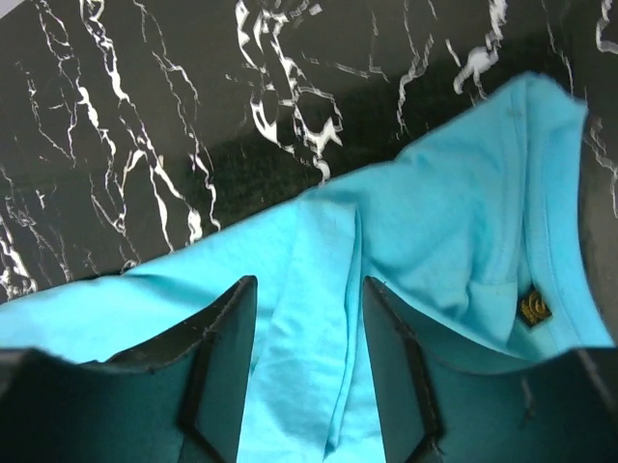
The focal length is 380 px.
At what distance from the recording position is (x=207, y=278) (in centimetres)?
25.9

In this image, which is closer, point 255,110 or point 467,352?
point 467,352

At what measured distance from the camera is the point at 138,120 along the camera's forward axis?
0.26m

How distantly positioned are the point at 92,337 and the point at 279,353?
19.9cm

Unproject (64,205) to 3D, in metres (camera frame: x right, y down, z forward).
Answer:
(-0.204, -0.024, 0.307)

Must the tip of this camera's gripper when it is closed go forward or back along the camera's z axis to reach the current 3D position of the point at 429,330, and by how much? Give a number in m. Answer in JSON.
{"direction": "back", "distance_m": 0.059}

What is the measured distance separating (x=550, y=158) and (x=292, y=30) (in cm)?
14.4

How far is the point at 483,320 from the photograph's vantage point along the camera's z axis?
7.55 inches

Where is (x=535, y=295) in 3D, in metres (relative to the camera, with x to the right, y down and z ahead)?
(0.108, 0.029, 0.183)

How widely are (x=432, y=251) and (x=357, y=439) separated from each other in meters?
0.14

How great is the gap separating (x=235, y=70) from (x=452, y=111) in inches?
4.90

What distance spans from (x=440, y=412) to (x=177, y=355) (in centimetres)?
5.0

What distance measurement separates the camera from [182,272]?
10.42 inches

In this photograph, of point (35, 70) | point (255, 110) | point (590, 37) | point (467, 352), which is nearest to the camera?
point (467, 352)

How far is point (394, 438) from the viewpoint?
0.312ft

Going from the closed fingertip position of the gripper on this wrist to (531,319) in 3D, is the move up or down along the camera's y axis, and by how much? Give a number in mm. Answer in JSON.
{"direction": "down", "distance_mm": 22}

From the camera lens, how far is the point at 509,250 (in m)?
0.17

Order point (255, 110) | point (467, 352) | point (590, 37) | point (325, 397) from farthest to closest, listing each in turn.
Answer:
1. point (325, 397)
2. point (255, 110)
3. point (590, 37)
4. point (467, 352)

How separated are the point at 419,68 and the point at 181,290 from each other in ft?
0.68

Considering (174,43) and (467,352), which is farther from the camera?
(174,43)

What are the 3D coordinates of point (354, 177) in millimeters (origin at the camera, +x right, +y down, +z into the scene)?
(22, -30, 196)

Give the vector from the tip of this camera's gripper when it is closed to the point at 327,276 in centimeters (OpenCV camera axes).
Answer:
(1.0, 0.3, 5.7)

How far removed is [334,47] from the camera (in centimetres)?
19.6

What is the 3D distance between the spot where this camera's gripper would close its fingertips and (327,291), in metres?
0.06

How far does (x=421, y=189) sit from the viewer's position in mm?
187

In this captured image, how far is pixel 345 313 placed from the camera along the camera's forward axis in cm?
21.0

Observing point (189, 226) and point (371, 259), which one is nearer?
point (371, 259)
